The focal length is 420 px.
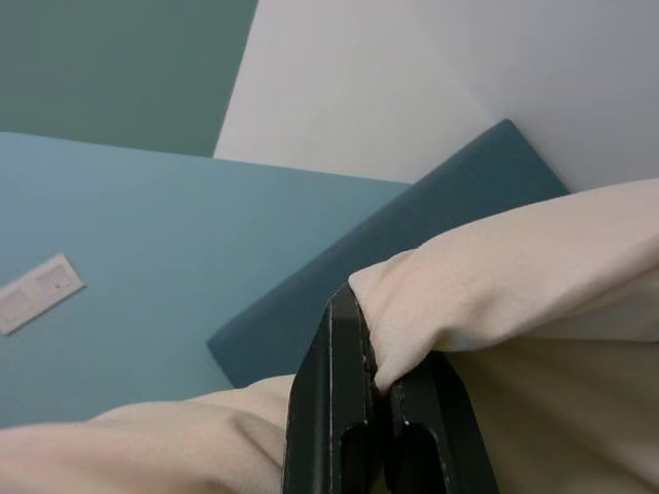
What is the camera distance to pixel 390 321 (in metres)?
0.077

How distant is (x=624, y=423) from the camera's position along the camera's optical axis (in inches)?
3.62

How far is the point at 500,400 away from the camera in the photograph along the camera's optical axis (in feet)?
0.300

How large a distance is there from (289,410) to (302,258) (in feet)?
2.632

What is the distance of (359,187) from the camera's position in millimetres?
884

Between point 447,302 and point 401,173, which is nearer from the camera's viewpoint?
point 447,302

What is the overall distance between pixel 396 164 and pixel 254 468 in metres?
0.839

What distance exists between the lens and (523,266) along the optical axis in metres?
0.072

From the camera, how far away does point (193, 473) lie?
7.6 centimetres

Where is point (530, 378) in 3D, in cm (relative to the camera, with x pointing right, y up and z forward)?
(4.3, -2.9, 9.0)

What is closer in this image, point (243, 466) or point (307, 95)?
point (243, 466)

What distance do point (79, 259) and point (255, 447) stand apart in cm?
88.4

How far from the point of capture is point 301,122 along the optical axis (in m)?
0.857

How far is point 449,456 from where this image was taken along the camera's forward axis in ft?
0.206

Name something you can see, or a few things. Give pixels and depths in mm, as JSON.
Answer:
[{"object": "cream fabric", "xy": [484, 279], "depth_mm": 73}]

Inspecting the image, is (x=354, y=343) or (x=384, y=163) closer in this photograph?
(x=354, y=343)

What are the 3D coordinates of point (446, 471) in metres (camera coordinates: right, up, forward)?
(0.018, -0.035, 0.063)

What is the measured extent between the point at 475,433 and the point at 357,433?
0.061ft
